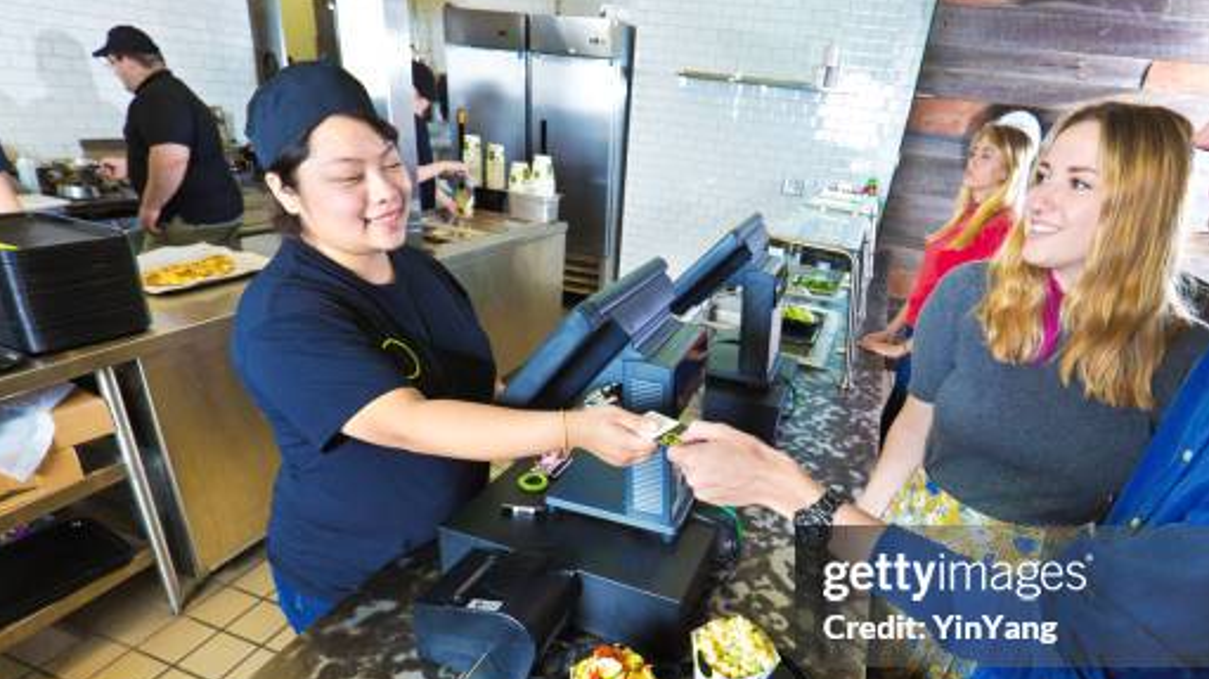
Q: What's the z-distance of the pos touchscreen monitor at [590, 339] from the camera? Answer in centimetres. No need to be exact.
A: around 97cm
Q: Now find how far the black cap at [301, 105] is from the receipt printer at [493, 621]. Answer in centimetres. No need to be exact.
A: around 76cm
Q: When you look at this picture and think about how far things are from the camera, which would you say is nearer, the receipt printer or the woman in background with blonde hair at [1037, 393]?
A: the receipt printer
